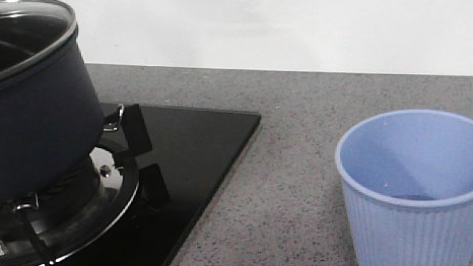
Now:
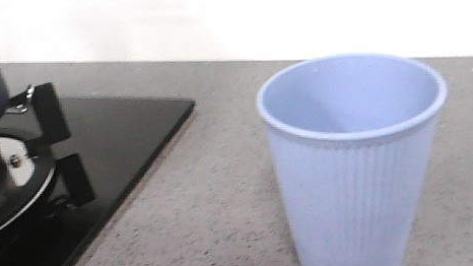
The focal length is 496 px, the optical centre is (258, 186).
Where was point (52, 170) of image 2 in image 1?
[137, 182]
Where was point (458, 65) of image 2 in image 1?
out of view
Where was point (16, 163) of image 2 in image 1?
[106, 173]
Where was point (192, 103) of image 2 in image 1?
[258, 116]
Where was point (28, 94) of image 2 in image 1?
[119, 115]
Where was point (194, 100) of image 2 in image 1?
[259, 113]
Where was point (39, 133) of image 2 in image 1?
[125, 146]
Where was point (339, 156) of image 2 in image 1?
[410, 218]
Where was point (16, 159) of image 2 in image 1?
[106, 169]
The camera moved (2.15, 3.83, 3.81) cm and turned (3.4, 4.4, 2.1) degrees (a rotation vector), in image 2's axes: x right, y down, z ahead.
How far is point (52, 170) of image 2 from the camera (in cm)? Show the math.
In image 1: (137, 182)
Lens distortion: small
With the camera's turn undone = (137, 182) rotated by (-3.4, -4.4, -2.1) degrees = (96, 217)
Shift in y = 217 − 170 = 47 px
Pixels from centre = 217 − 186 = 31 px
Depth = (focal length × move down − pixels from centre × move ahead) / shift = (496 × 3.83 − 31 × 3.81) / 47 = (1899.68 − 118.11) / 47 = 1781.57 / 47 = 37.9 cm
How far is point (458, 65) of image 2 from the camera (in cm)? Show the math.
In image 1: out of view, so can't triangulate
Depth by eye ≈ 46.3 cm
